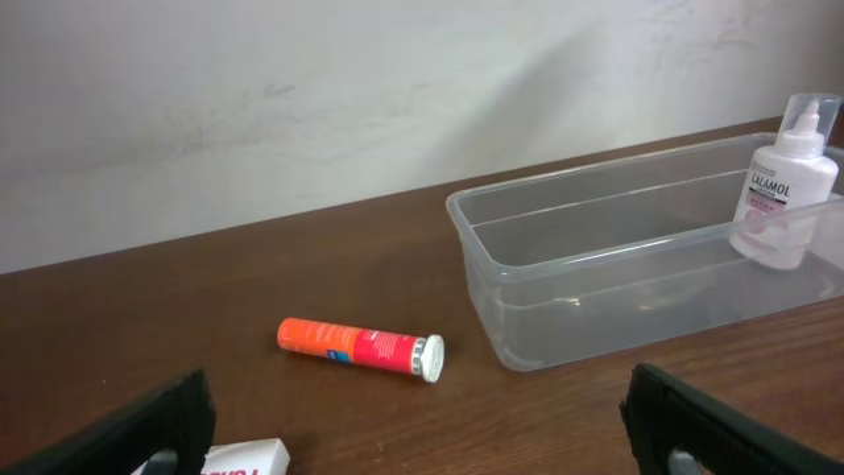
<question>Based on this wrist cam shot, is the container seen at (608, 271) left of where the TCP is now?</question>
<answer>no</answer>
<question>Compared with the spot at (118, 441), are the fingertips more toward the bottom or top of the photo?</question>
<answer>The fingertips are nearer the top of the photo than the spot at (118, 441).</answer>
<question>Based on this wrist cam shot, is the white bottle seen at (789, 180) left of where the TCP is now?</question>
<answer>no</answer>
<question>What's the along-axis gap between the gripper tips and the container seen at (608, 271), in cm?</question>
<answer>The remaining forward travel before the fingers are even with the container seen at (608, 271) is 16.1 centimetres.</answer>
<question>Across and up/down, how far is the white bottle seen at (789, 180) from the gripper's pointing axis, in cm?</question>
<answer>The alignment correction needed for the white bottle seen at (789, 180) in gripper coordinates is 28.4 centimetres right and 3.2 centimetres down.</answer>
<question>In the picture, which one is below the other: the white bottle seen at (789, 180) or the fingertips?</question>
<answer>The fingertips appear below the white bottle seen at (789, 180) in the picture.</answer>
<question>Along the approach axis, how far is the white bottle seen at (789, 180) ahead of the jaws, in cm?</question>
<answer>The fingertips would draw level with the white bottle seen at (789, 180) after a forward move of 24.5 centimetres.</answer>
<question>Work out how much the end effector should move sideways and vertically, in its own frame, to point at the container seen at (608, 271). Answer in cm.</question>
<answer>In the gripper frame, pointing the fingers straight at the container seen at (608, 271) calls for a shift of 11.7 centimetres right and 6.4 centimetres down.</answer>
